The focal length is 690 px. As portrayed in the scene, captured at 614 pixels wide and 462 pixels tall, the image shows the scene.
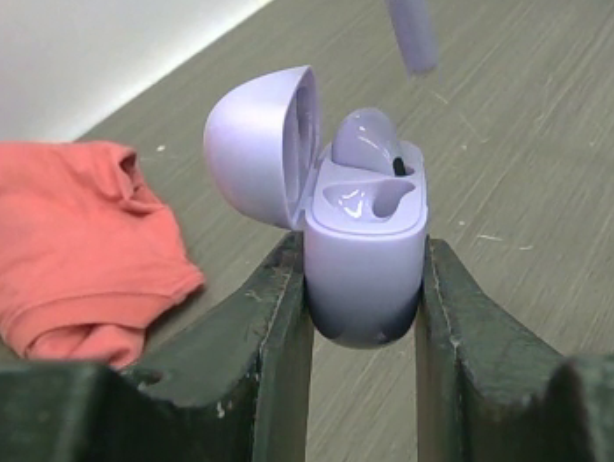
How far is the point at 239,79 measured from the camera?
0.705 metres

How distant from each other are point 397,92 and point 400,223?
0.527 m

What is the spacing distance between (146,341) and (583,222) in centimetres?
29.7

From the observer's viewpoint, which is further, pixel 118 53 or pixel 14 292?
pixel 118 53

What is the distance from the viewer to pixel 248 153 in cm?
11.0

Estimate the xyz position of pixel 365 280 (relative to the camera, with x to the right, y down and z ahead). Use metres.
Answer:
(0.009, 0.007, 0.108)

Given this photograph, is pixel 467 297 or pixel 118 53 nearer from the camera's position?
pixel 467 297

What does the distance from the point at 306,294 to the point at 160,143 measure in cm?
55.3

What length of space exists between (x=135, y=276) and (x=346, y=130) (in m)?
0.361

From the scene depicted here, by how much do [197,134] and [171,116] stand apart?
0.052 metres

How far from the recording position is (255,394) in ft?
0.247

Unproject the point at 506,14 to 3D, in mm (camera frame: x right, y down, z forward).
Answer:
(205, -223, 679)

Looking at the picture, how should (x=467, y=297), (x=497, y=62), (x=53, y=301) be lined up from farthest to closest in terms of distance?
(x=497, y=62), (x=53, y=301), (x=467, y=297)

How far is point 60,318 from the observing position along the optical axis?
1.454 feet

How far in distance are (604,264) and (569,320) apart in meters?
0.050

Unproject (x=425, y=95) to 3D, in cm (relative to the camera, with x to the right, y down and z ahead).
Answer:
(10.6, -12.1, 60.2)

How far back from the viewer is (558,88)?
0.559m

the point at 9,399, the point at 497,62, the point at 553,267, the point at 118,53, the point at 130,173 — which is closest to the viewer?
the point at 9,399

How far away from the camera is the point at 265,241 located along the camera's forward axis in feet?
1.672

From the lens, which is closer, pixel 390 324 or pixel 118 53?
pixel 390 324

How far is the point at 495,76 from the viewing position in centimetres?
59.6

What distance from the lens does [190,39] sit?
2.602 feet

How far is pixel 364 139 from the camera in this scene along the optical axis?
5.00 inches
